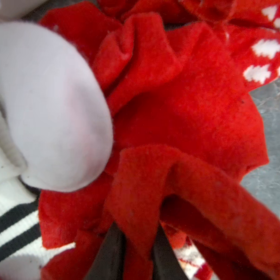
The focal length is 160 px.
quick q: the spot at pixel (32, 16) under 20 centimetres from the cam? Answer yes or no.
Yes.
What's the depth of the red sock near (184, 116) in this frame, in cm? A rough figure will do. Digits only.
8
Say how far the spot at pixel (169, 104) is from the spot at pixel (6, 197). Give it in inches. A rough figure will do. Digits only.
5
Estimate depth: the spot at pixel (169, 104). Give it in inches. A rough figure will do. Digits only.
3
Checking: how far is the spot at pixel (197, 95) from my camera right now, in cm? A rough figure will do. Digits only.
8
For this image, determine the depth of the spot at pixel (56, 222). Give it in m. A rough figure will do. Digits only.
0.09
